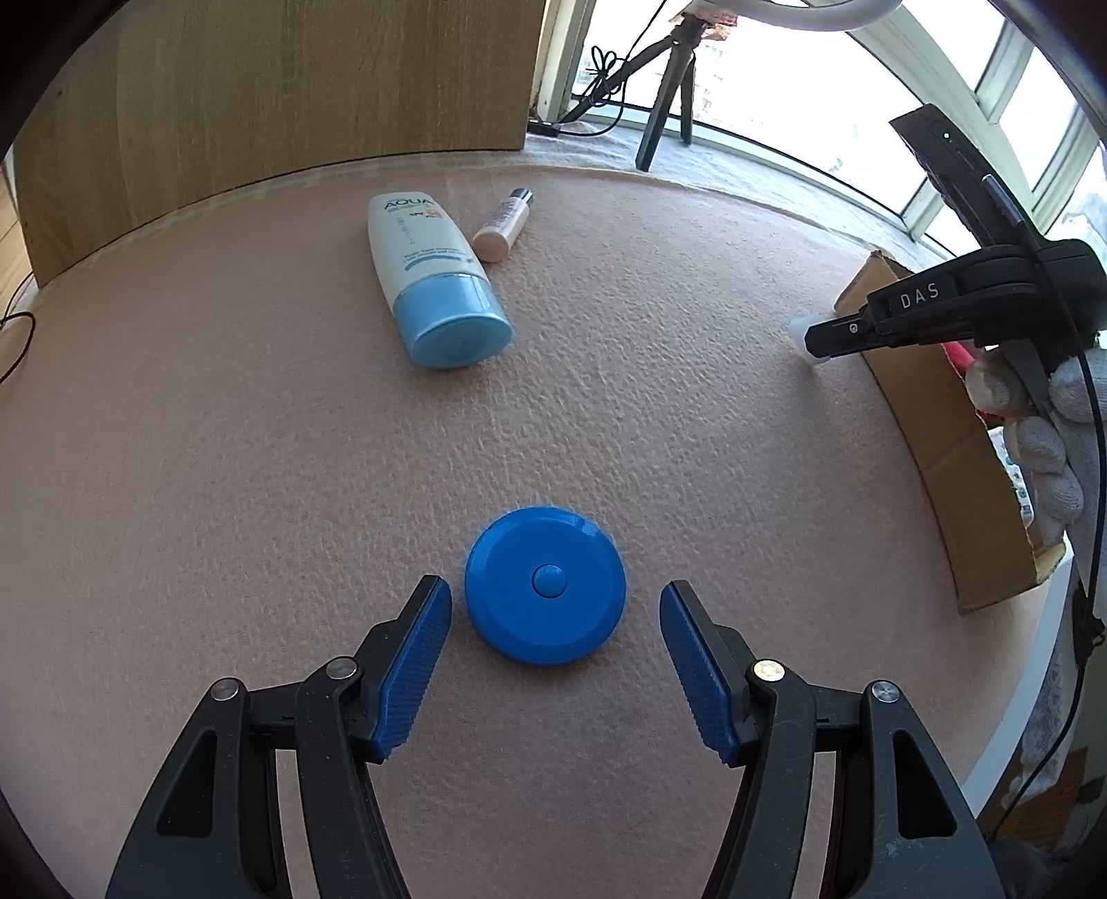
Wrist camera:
Prompt: For a two-finger grasp, how wide is the blue cap at pixel (544, 572), in m? Tell me briefly.
Response: Best guess: 0.049 meters.

Prompt: How far back from the lens is the box, in m? Tell me briefly.
Response: 0.208 meters or so.

Prompt: What's the camera's distance to the blue cap at pixel (544, 572), in m? Tell me briefly.
Response: About 0.126 meters.

